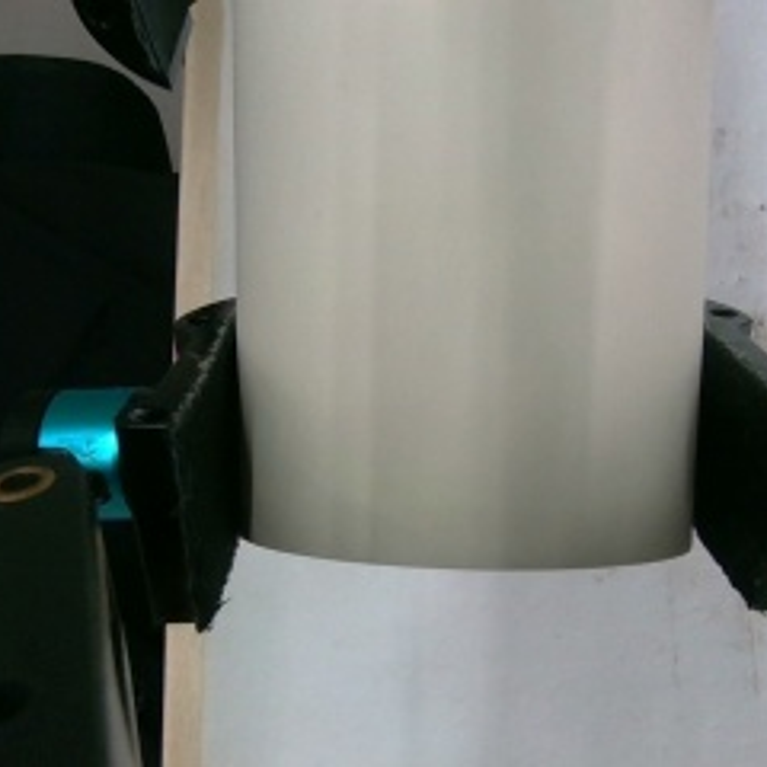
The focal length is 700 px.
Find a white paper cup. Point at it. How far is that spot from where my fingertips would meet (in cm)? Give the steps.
Where the fingertips would meet: pixel (454, 422), depth: about 11.2 cm
White paper cup: pixel (464, 273), depth: about 7.6 cm
Ahead = object depth - fingertip depth = 7.6 - 11.2 = -3.6 cm
Right of the fingertips: about -0.2 cm
Down from the fingertips: about -1.8 cm
Straight-line distance = sqrt(ahead^2 + right^2 + down^2) = sqrt((-3.6)^2 + (-0.2)^2 + (-1.8)^2) = 4.0 cm
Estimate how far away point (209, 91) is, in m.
0.240
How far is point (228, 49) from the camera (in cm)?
24.2
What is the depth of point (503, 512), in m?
0.078
